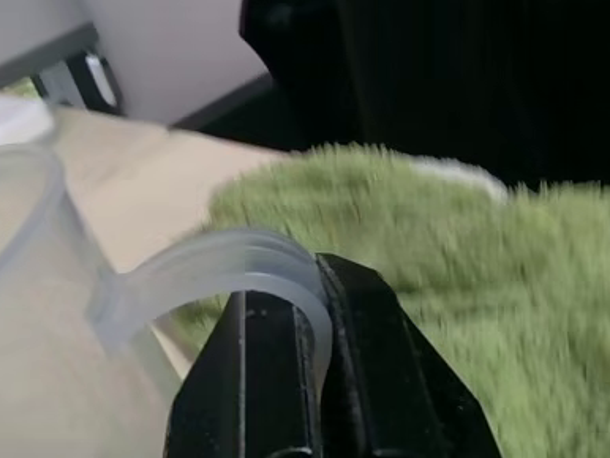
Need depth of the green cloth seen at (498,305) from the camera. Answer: Close to 124 mm.
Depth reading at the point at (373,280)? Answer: Depth: 82 mm.
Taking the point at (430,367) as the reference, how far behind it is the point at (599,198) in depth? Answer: The point at (599,198) sits 61 mm further back.
